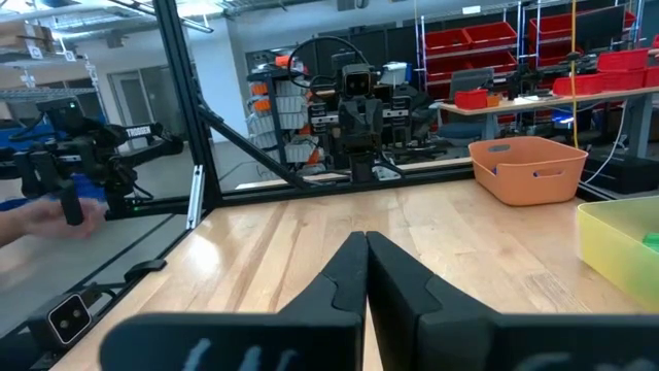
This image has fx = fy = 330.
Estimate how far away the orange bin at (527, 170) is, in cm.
55.9
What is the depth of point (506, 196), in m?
0.568
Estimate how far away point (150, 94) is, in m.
4.631
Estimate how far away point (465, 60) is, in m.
3.932
